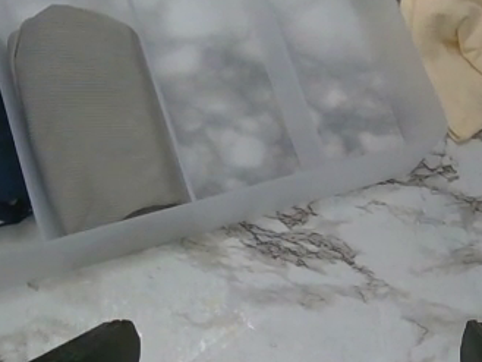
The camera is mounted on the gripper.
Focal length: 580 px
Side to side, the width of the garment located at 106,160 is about 6.6 centimeters.
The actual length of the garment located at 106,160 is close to 11.9 centimeters.
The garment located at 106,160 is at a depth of 29.2 centimeters.
